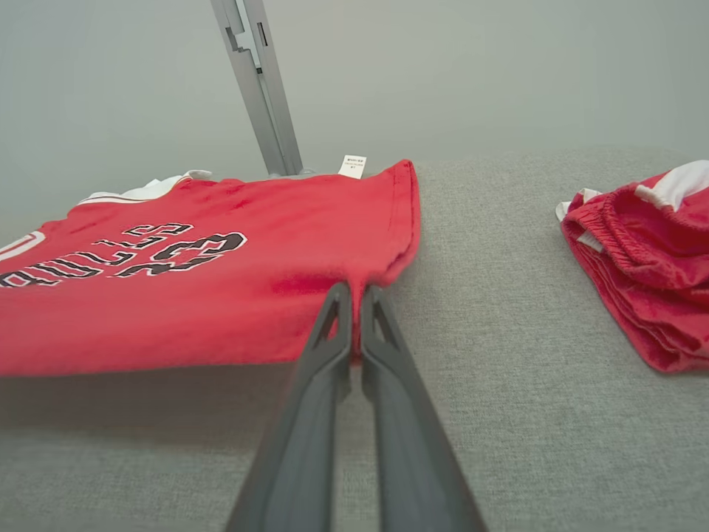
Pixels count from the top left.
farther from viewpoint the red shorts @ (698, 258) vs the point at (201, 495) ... red shorts @ (698, 258)
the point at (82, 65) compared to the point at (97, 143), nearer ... point at (82, 65)
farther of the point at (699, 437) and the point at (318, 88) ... point at (318, 88)
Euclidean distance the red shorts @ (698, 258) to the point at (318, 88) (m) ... 0.60
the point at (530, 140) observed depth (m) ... 0.70
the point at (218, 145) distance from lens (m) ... 0.72
